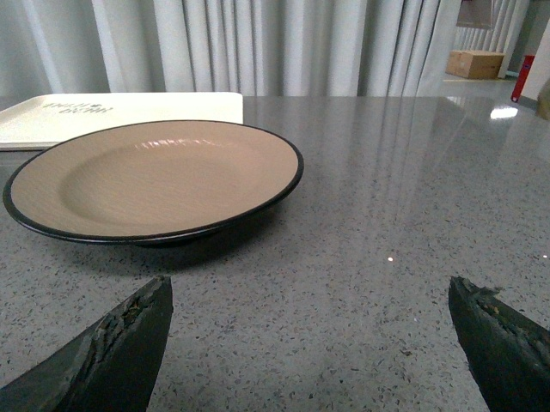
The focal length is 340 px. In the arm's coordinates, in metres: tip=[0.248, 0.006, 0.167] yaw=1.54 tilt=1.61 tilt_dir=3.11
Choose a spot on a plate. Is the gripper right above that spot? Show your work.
Plate: at (155, 176)
Going straight down, the gripper lands: below the image
Gap right in the image ≈ -0.123 m
Gap up in the image ≈ 0.218 m
Image right, in the arm's axes = (cos(yaw), sin(yaw)) = (cos(1.54), sin(1.54)) = (0.031, 1.000)
Image up, in the arm's axes = (-sin(yaw), cos(yaw)) = (-1.000, 0.031)
Move = gap right · image right + gap up · image up = -0.123 · (0.031, 1.000) + 0.218 · (-1.000, 0.031) = (-0.222, -0.116) m
New position = tip + move = (0.248, 0.006) + (-0.222, -0.116) = (0.026, -0.110) m
Distance to move = √((-0.222)² + (-0.116)²) = 0.250 m
Lined up (within 0.02 m)? 0.250 ≥ 0.02, so no
